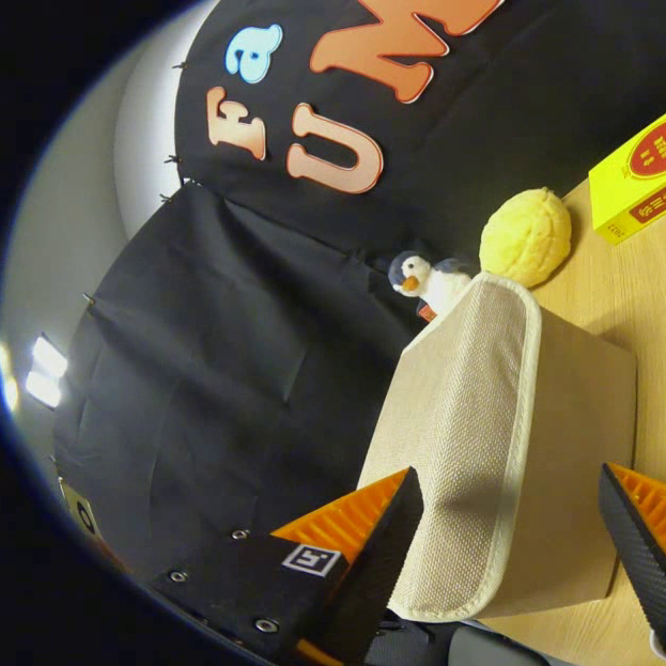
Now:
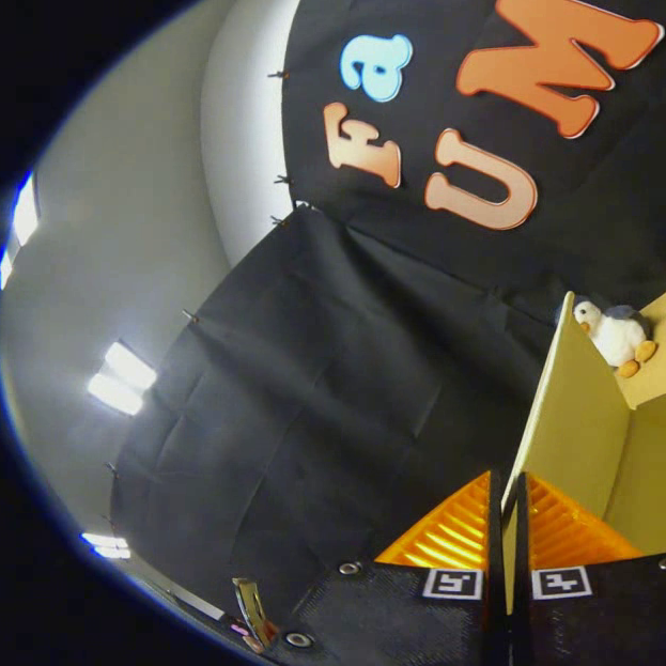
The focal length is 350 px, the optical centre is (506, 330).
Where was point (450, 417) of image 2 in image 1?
[314, 380]
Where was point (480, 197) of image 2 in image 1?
[334, 163]
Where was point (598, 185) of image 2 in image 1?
[436, 145]
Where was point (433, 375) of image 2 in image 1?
[297, 340]
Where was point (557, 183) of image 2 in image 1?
[400, 145]
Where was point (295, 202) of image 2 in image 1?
[182, 179]
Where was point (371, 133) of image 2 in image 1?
[242, 111]
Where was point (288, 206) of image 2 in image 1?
[176, 184]
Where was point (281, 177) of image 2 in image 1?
[171, 157]
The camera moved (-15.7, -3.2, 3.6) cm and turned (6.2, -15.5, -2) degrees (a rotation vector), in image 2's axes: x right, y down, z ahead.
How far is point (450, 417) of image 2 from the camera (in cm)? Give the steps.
Match in image 1: (314, 380)
Lens distortion: too large to triangulate
Depth ≈ 104.3 cm
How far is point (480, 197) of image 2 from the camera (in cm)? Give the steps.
Match in image 1: (334, 163)
Lens distortion: too large to triangulate
Depth ≈ 89.0 cm
